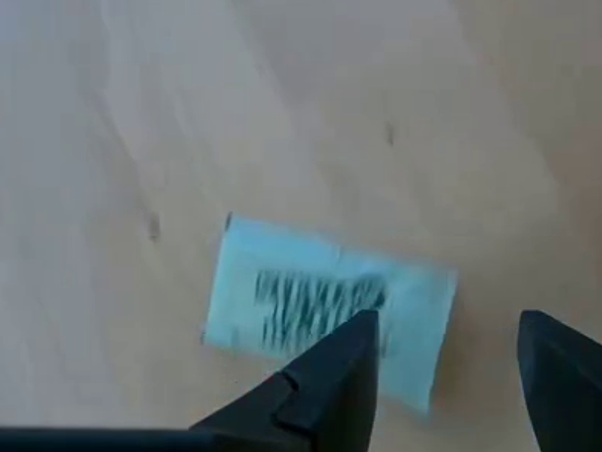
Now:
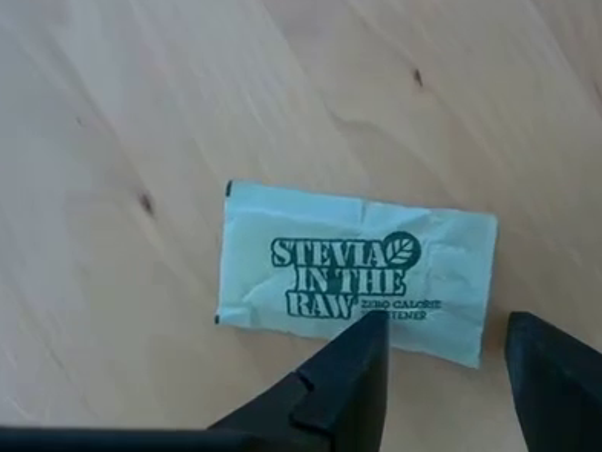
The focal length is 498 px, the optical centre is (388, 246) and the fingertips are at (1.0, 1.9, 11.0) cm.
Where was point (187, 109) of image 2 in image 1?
[197, 149]
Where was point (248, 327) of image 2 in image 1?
[229, 348]
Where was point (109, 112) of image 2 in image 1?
[132, 148]
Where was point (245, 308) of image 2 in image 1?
[228, 330]
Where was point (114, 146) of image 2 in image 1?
[132, 176]
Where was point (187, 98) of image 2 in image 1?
[198, 140]
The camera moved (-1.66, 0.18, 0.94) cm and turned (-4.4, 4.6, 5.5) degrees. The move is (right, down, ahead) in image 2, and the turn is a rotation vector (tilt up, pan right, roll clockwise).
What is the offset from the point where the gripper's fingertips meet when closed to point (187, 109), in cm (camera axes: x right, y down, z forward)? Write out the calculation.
In image 1: (197, 149)
Lens distortion: small
Corrected for the turn = (197, 149) rotated by (4.4, -4.6, -5.5) degrees = (135, 126)
Shift in x = 135 - 187 = -52 px
Pixels from centre = 135 - 388 = -253 px
Depth = (focal length * move right - pixels from centre * move ahead) / shift = (498 * (-1.66) - (-253) * 0.94) / (-52) = (-826.68 - (-237.82)) / (-52) = -588.86 / (-52) = 11.3 cm
Right of the camera = (x - centre x) * depth / focal length = (187 - 388) * 11.3 / 498 = -4.6 cm
Down from the camera = (y - centre y) * depth / focal length = (109 - 246) * 11.3 / 498 = -3.1 cm
Offset = (right, down, depth) - fingertips = (-4.6, -3.1, 11.3) - (1.0, 1.9, 11.0) = (-5.6, -5.0, 0.3) cm
Between the fingers? no
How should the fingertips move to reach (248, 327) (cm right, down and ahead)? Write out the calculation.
In image 1: (229, 348)
Lens distortion: small
Corrected for the turn = (229, 348) rotated by (4.4, -4.6, -5.5) degrees = (195, 328)
Shift in x = 195 - 248 = -53 px
Pixels from centre = 195 - 388 = -193 px
Depth = (focal length * move right - pixels from centre * move ahead) / shift = (498 * (-1.66) - (-193) * 0.94) / (-53) = (-826.68 - (-181.42)) / (-53) = -645.26 / (-53) = 12.2 cm
Right of the camera = (x - centre x) * depth / focal length = (248 - 388) * 12.2 / 498 = -3.4 cm
Down from the camera = (y - centre y) * depth / focal length = (327 - 246) * 12.2 / 498 = 2.0 cm
Offset = (right, down, depth) - fingertips = (-3.4, 2.0, 12.2) - (1.0, 1.9, 11.0) = (-4.4, 0.1, 1.2) cm
Between the fingers? maybe
